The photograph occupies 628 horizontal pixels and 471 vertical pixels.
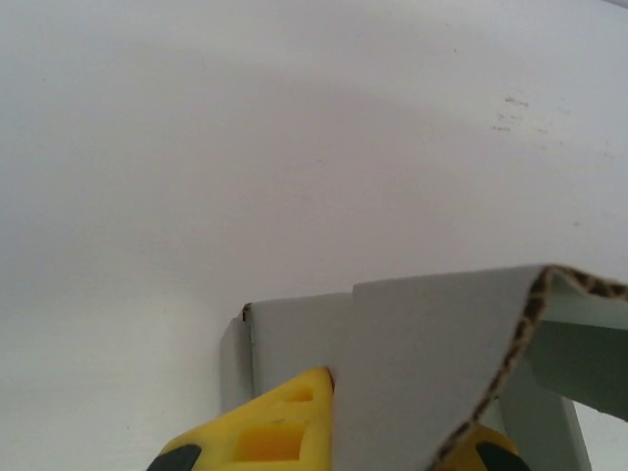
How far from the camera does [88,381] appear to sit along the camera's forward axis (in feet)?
0.576

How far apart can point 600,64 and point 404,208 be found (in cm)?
25.9

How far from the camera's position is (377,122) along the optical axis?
26.5cm

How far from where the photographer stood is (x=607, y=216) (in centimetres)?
30.8

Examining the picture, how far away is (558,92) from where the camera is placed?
33.4 cm

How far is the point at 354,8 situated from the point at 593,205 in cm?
21.9

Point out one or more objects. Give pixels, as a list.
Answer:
- paper box (439, 358)

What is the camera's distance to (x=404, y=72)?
11.22 inches

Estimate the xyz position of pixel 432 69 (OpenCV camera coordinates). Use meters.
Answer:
(0.081, -0.114, 0.295)

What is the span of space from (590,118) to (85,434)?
0.391 m

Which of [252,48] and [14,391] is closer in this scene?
[14,391]

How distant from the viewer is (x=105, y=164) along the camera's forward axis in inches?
8.04

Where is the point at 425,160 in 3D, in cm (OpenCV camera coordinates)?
(6.9, -4.7, 26.9)

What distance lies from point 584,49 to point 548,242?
0.647 ft

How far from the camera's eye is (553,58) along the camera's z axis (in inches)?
13.55

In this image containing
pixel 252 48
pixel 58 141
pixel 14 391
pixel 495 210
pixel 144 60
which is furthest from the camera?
pixel 495 210

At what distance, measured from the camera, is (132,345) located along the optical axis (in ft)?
0.607

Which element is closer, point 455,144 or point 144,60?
point 144,60
